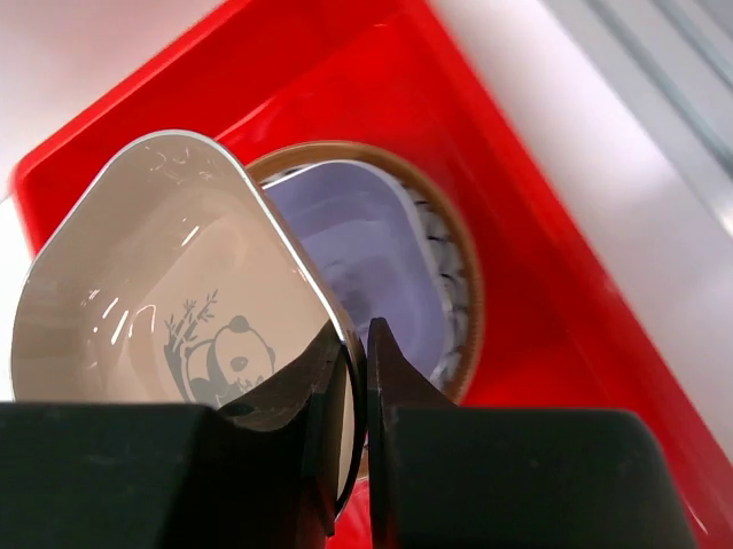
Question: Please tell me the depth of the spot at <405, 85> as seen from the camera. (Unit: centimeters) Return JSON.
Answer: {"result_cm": 30.4}

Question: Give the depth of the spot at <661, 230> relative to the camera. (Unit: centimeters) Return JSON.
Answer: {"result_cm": 25.3}

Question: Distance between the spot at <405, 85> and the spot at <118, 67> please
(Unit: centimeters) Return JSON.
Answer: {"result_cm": 23.1}

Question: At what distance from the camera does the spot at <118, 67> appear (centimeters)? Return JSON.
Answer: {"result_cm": 35.5}

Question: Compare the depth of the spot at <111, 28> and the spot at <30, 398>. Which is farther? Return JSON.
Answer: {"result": "spot at <111, 28>"}

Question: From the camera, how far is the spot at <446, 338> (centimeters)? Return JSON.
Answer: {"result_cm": 24.8}

